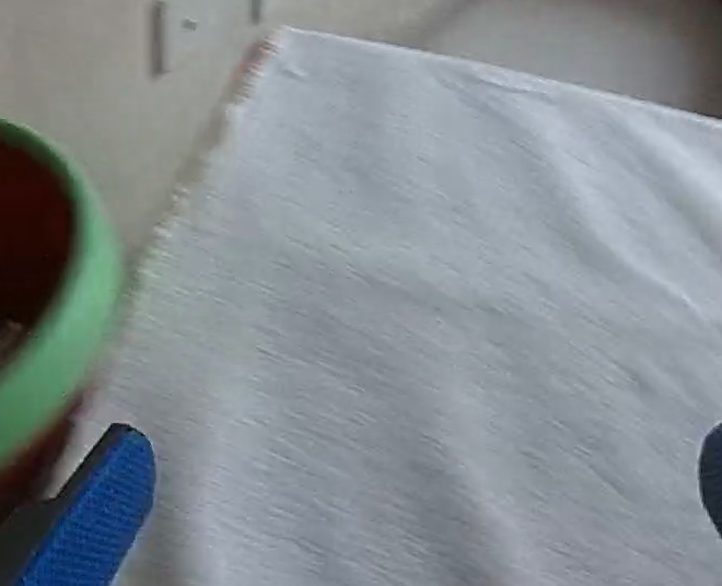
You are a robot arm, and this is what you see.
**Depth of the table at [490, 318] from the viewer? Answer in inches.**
12.4 inches

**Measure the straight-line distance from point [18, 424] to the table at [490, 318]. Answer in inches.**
8.3 inches

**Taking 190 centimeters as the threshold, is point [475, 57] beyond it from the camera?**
nope

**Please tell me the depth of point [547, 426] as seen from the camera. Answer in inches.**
10.9 inches

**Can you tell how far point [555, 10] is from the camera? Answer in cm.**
165.6 centimeters

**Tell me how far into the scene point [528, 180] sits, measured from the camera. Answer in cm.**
38.6 centimeters

